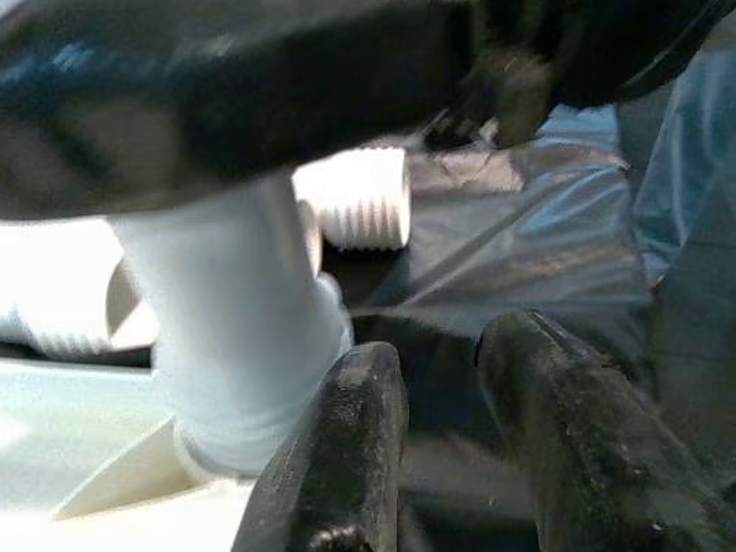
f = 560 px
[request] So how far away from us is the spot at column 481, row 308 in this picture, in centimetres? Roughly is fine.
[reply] 21 cm
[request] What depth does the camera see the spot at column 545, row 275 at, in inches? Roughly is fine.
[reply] 9 in
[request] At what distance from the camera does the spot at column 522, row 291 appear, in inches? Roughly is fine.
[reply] 9 in
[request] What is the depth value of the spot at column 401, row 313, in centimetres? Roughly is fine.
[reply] 21 cm
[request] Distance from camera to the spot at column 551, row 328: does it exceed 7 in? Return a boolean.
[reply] False
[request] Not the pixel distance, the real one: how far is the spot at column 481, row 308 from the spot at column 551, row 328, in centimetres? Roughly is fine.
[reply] 12 cm
